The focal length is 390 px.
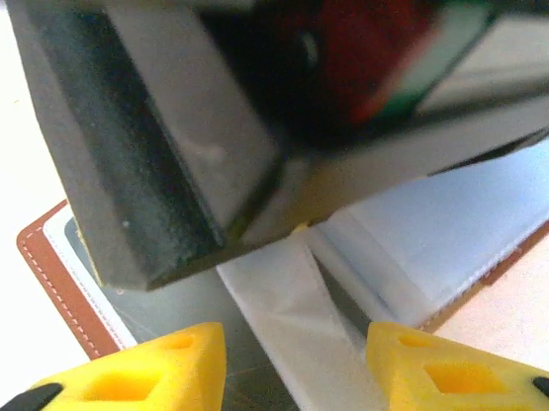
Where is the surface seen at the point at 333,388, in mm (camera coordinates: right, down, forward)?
(13, 39, 82)

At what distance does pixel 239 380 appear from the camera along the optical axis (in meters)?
0.111

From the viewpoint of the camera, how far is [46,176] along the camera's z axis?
0.450 feet

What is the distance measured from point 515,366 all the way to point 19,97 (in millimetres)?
171

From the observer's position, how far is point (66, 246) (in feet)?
0.426

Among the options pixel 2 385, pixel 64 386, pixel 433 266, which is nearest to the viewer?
pixel 64 386

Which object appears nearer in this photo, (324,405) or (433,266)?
(324,405)

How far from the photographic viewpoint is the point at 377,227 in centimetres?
11.1

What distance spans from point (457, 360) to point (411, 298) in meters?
0.037

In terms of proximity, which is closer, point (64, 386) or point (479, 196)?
point (64, 386)

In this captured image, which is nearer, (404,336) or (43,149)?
(404,336)

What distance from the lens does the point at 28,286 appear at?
13.2cm

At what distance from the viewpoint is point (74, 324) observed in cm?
12.4

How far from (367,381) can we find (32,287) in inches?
4.40

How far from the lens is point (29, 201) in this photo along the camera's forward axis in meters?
0.137

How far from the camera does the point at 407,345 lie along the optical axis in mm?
76

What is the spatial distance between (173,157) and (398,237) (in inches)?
3.30

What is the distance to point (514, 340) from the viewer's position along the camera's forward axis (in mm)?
107

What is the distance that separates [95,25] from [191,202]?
24mm

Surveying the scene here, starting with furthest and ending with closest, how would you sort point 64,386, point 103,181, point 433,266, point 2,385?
point 2,385 → point 433,266 → point 64,386 → point 103,181

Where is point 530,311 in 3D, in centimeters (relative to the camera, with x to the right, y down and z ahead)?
(7.3, 3.0, 10.7)

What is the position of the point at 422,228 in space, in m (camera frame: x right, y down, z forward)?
(0.042, 0.007, 0.108)
